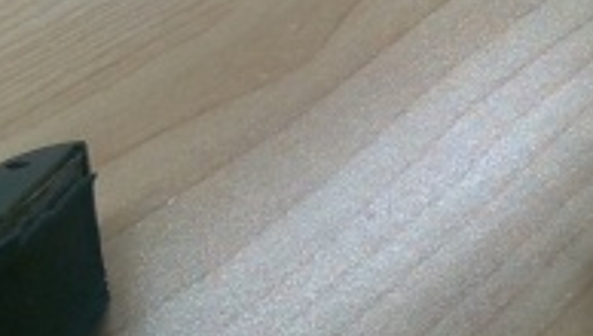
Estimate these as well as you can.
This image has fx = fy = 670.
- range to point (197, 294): 10.2 cm
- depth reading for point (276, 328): 9.9 cm
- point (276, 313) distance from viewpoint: 10.0 cm
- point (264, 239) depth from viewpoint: 10.6 cm
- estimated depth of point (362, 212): 10.8 cm
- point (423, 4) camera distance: 12.7 cm
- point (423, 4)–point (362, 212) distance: 4.5 cm
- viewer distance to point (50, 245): 7.9 cm
